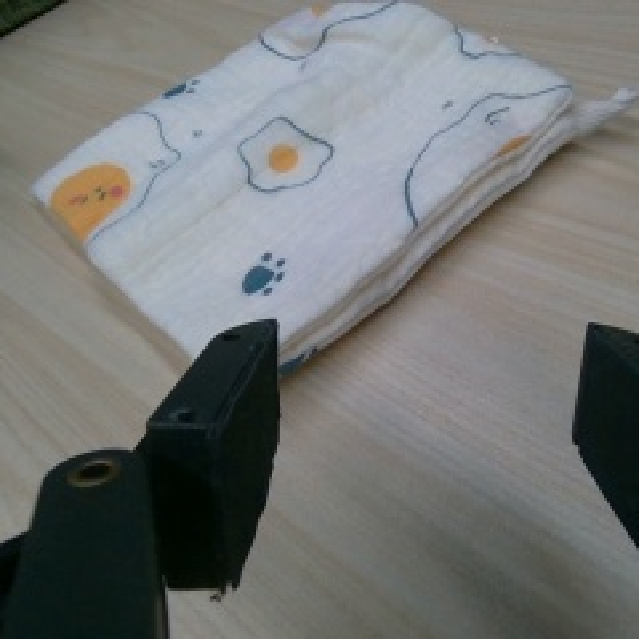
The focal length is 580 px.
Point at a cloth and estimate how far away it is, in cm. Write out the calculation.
Pixel: (264, 198)
Opposite edges: (135, 302), (471, 33)
Size in the image = √((471 - 135)² + (302 - 33)²) = 430 px
True size ≈ 14.9 cm
Depth = focal length · true size / size in the image = 580 · 14.9 / 430 = 20.1 cm
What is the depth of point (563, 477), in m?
0.133
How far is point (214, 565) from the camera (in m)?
0.070
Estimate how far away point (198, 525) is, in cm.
6.9
